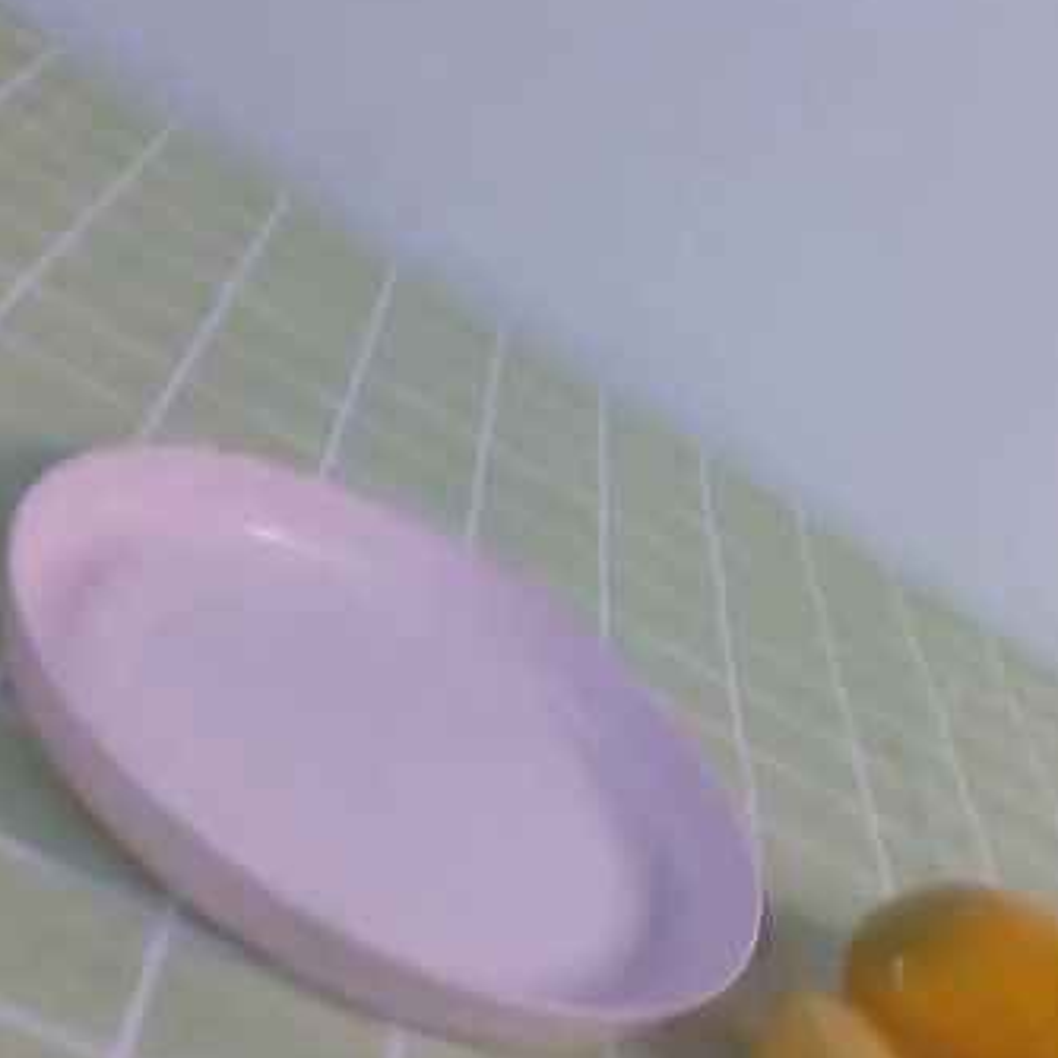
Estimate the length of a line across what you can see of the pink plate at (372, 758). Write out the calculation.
True size ≈ 17.6 cm
Edge pixels: (10, 540), (732, 974)
Apparent size = √((732 - 10)² + (974 - 540)²) = 842 px
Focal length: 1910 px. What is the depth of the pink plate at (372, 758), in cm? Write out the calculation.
Distance from the camera = focal length × true size / apparent size = 1910 × 17.6 / 842 = 39.9 cm
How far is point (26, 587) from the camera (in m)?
0.387
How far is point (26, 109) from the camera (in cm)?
66.6
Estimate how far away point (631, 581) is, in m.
0.624
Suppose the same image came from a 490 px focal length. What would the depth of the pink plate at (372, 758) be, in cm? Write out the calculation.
Distance from the camera = focal length × true size / apparent size = 490 × 17.6 / 842 = 10.2 cm
